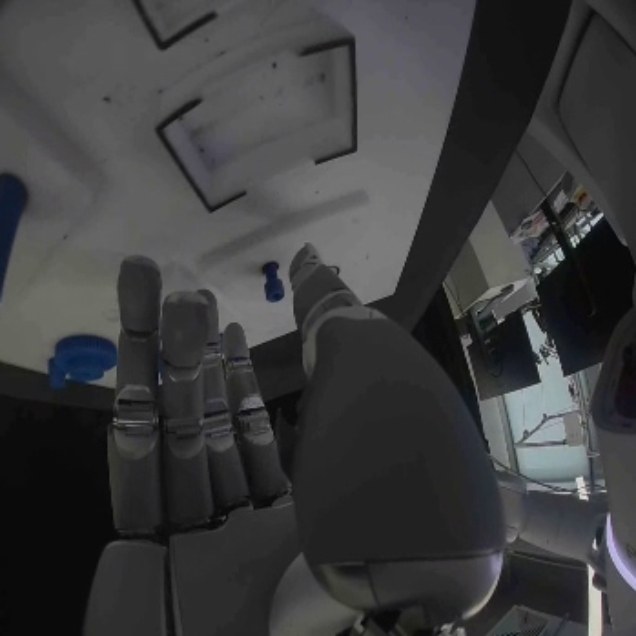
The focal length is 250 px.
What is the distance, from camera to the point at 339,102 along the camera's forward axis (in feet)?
0.258

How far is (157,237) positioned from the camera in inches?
4.57

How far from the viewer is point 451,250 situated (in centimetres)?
25.3

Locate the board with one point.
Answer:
(82, 128)

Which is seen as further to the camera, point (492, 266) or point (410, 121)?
point (492, 266)

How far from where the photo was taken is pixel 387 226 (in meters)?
0.182

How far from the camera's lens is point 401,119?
0.110 metres

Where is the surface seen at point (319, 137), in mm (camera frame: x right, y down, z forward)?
(2, -57, 89)

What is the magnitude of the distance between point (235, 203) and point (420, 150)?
10.8 cm

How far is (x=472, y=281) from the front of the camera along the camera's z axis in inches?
50.66

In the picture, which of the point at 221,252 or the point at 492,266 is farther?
the point at 492,266

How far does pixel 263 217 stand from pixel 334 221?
1.76 inches

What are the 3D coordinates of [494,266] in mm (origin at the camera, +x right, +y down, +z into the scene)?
(1020, -264, 1227)

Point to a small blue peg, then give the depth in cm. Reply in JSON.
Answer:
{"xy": [272, 281], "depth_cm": 15.8}

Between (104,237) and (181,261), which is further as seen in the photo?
(181,261)

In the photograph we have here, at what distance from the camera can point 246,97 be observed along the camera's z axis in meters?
0.068

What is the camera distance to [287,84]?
0.069 metres

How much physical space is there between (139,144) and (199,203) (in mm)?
40

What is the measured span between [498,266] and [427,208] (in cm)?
143.7
